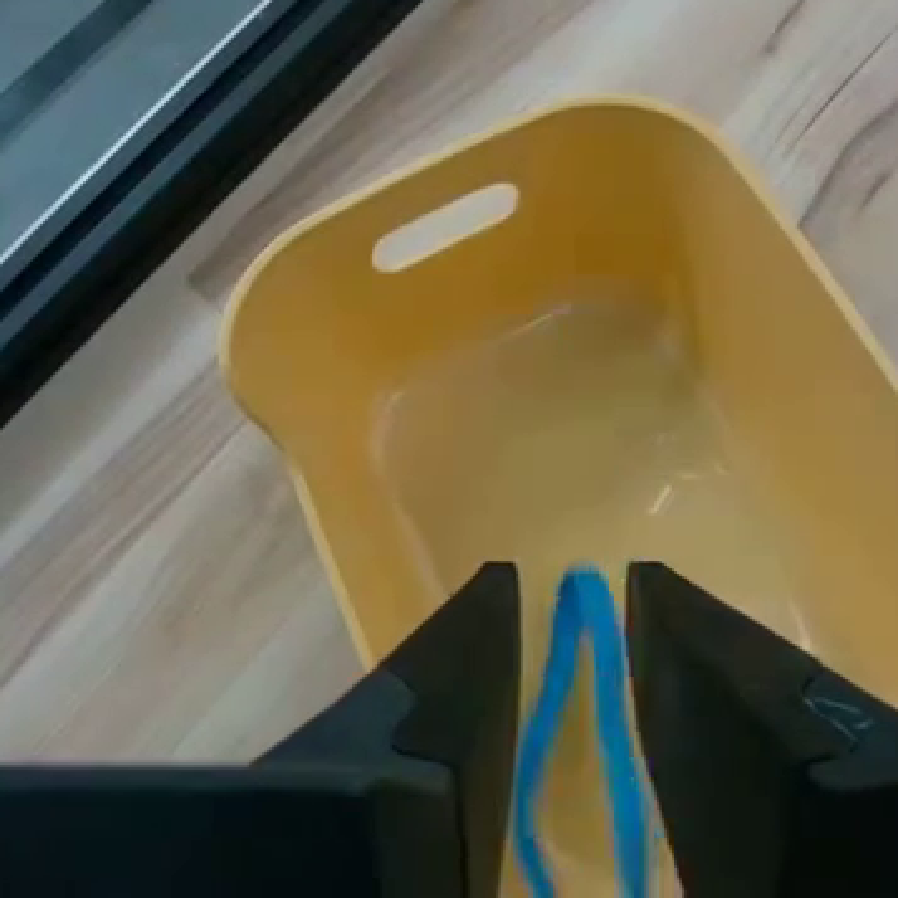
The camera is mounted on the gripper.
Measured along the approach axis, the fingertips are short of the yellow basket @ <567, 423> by 9 centimeters.
